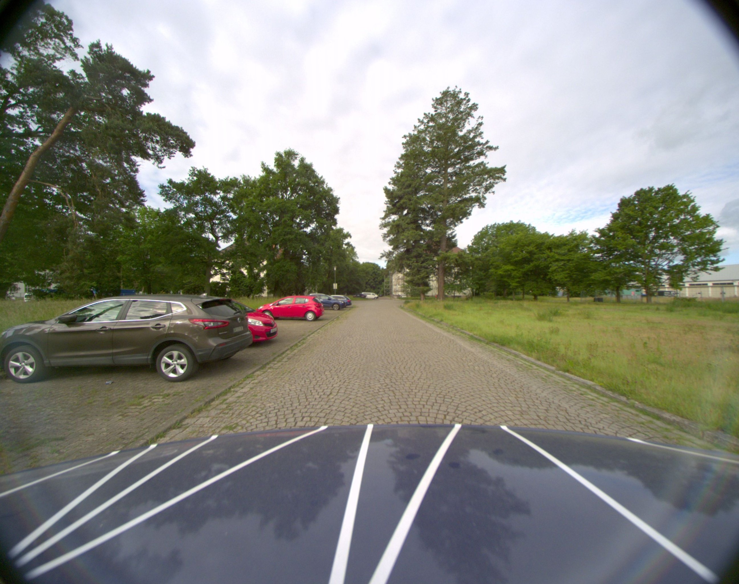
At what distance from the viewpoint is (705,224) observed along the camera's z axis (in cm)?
2186

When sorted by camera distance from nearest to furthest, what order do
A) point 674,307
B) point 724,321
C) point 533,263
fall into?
point 724,321 < point 674,307 < point 533,263

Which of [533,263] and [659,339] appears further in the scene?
[533,263]

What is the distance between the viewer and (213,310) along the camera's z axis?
214 inches

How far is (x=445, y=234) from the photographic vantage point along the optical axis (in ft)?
108

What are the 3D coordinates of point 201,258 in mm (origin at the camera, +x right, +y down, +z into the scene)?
(-20835, -4520, 31943)

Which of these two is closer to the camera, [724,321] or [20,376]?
[20,376]

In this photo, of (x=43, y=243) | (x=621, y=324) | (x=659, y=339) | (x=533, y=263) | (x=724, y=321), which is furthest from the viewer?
(x=533, y=263)

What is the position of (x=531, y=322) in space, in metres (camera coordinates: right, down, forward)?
(8.09, 1.38, 13.12)

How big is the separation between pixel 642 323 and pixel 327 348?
15315 millimetres

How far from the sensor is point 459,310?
818 inches

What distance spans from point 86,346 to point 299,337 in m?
6.05

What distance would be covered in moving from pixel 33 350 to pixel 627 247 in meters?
37.1

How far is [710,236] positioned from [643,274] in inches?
292

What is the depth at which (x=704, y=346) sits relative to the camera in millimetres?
7634

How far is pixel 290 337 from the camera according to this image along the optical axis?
1023 cm

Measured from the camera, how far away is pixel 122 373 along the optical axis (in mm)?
4604

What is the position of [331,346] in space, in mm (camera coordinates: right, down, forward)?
(-1248, 1644, 8224)

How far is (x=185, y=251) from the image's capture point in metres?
32.5

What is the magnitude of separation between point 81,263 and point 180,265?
12.8 meters

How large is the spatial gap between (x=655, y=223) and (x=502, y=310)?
17.0 metres

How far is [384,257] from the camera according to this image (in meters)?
42.8

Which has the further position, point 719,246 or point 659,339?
point 719,246
